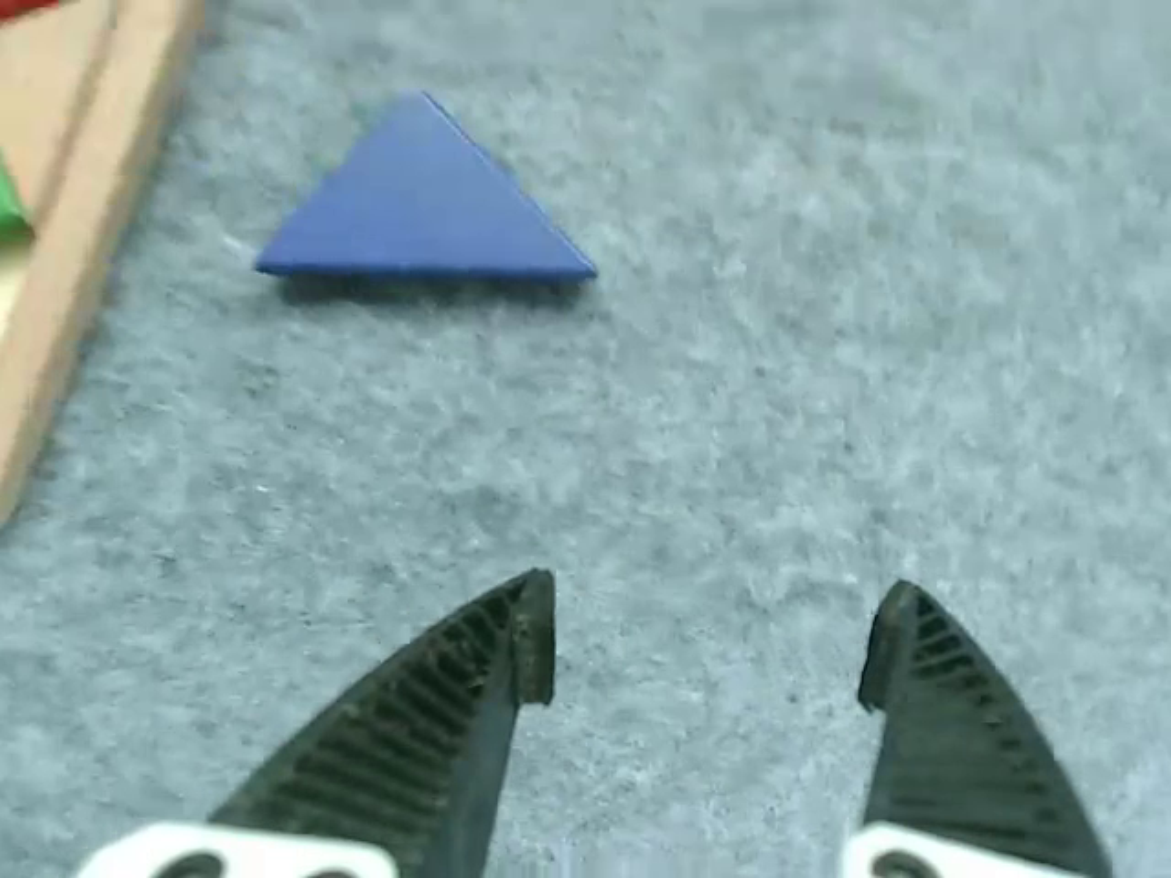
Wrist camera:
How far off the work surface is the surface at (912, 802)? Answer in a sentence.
It's 9.3 centimetres up.
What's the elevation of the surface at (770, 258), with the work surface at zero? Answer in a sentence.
It's 0.0 centimetres up.
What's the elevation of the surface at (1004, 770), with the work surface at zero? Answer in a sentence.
Its height is 9.0 centimetres.
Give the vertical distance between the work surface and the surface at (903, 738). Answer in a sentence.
It's 8.4 centimetres up.
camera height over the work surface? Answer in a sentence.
The camera is at 16.9 centimetres.
